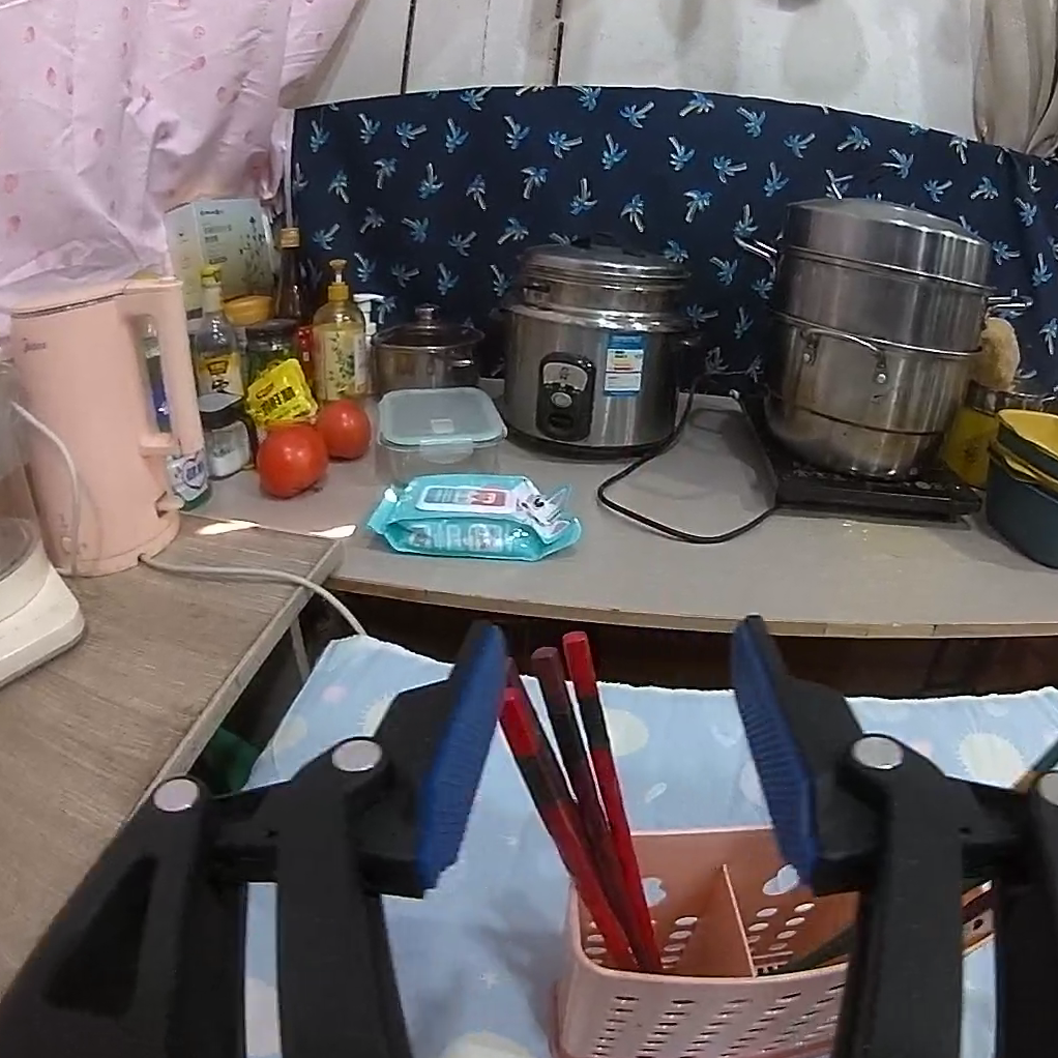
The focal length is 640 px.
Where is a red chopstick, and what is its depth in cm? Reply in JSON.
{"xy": [576, 646], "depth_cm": 18.5}
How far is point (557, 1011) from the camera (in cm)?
22.3
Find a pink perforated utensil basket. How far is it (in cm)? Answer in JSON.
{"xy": [731, 913], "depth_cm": 20.0}
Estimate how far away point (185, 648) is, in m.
0.38
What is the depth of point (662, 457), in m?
0.87
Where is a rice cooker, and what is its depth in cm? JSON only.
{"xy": [593, 315], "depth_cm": 76.0}
